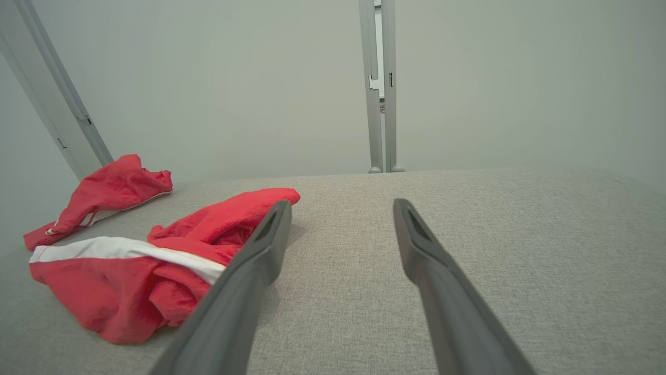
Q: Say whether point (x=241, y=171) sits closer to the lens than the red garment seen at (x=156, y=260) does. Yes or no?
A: No.
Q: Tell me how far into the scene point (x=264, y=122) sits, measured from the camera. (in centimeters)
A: 77.2
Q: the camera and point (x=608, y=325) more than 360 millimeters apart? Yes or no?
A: No.
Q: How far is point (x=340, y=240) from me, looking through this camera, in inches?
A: 11.9
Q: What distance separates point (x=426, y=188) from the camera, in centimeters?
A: 39.1
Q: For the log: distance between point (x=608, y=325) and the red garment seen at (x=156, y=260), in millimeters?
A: 353
